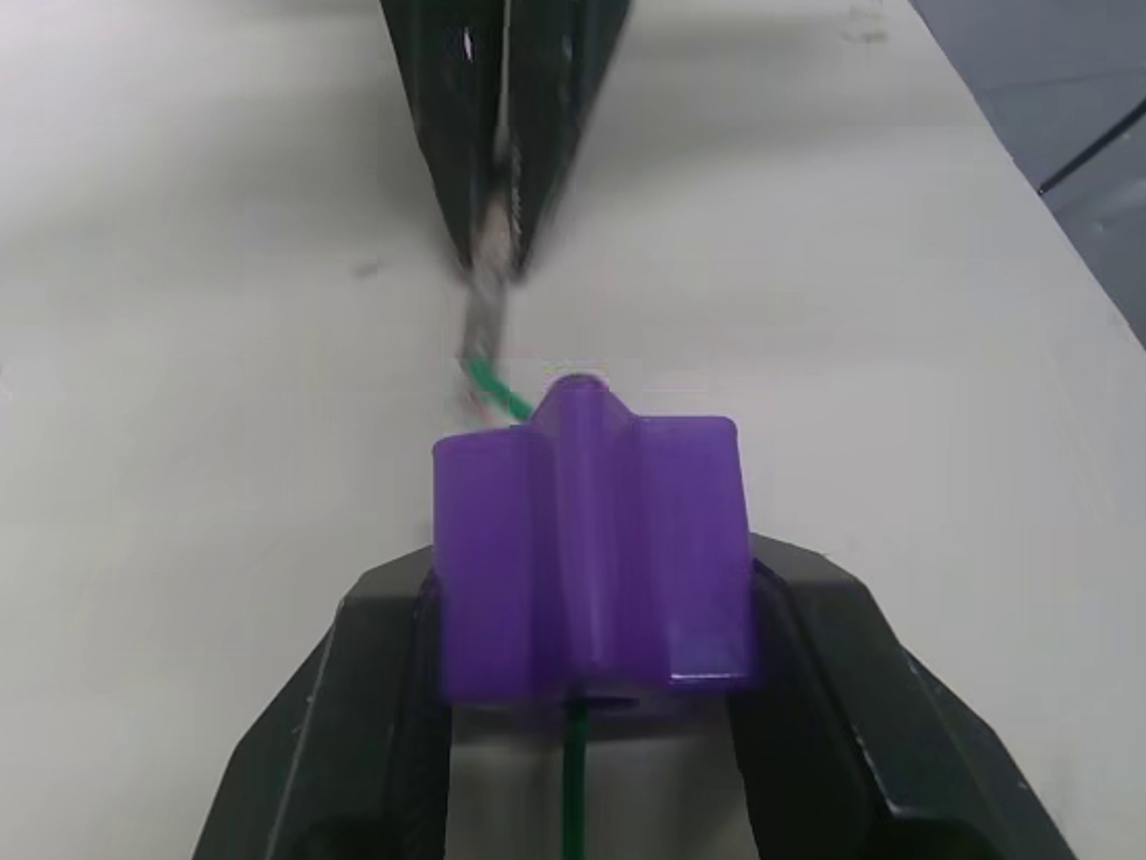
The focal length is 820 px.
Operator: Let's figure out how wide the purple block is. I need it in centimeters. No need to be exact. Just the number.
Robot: 3
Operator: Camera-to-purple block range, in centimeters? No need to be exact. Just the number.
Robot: 7
